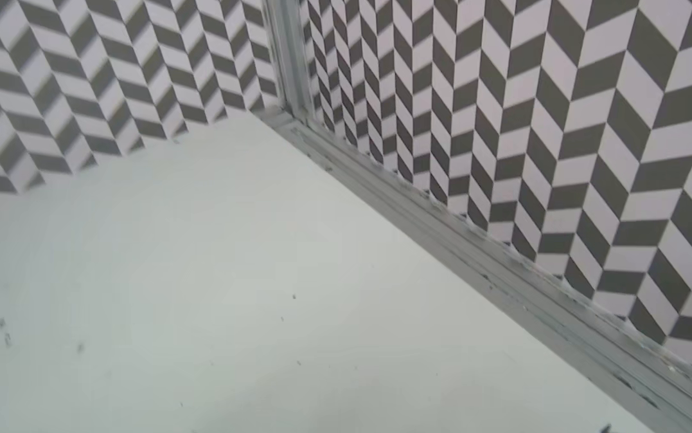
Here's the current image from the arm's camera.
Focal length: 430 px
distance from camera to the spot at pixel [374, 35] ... 422mm
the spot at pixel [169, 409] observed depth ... 240mm
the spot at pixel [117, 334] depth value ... 283mm
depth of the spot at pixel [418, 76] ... 392mm
